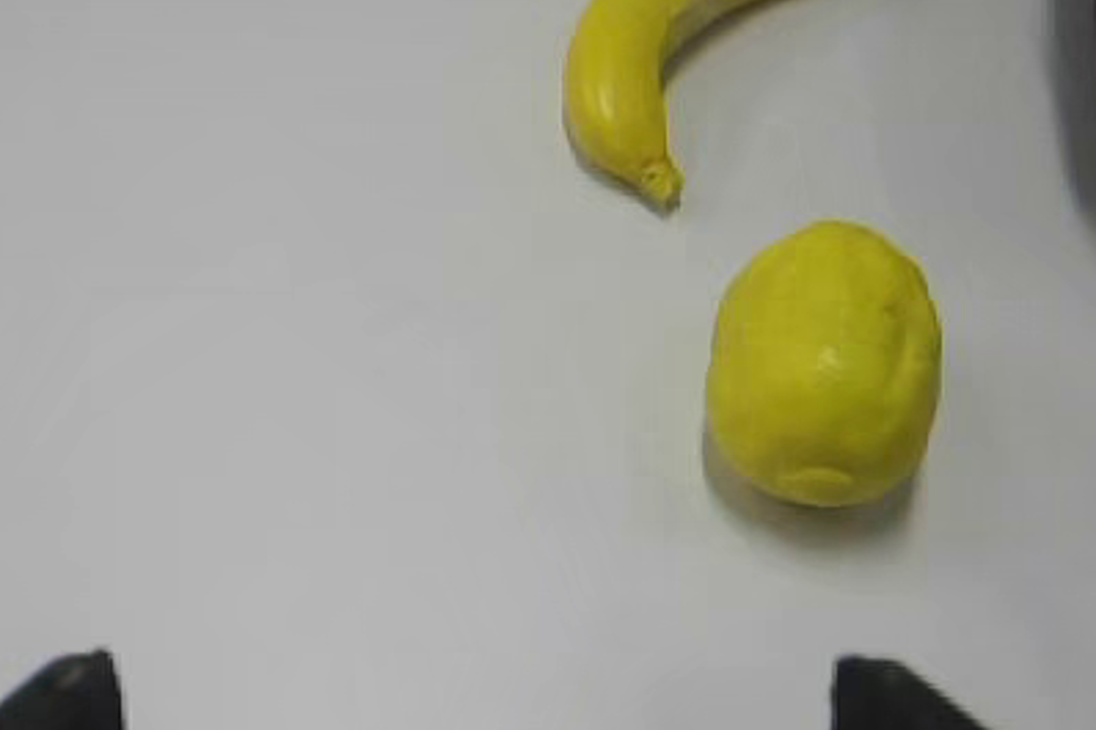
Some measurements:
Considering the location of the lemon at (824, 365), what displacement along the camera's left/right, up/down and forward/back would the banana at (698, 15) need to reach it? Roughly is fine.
0 cm to the right, 13 cm down, 14 cm back

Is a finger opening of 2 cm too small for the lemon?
yes

